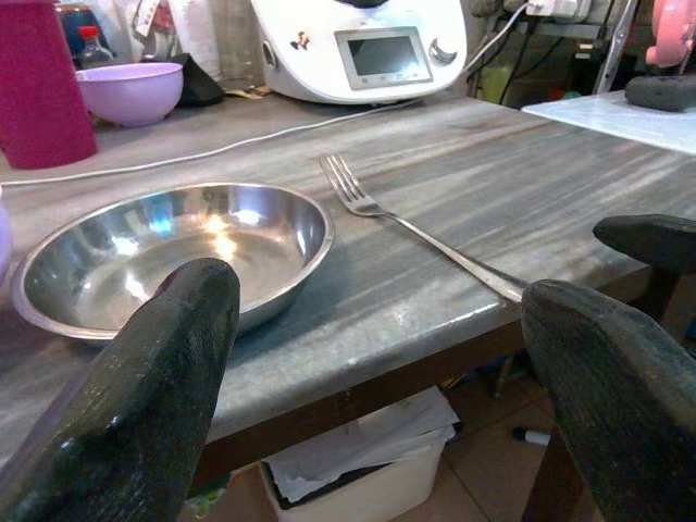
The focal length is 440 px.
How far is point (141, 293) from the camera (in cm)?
24.8
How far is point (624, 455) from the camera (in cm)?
6.7
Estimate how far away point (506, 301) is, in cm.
23.9
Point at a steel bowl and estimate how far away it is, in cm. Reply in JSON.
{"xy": [163, 256], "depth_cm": 27.1}
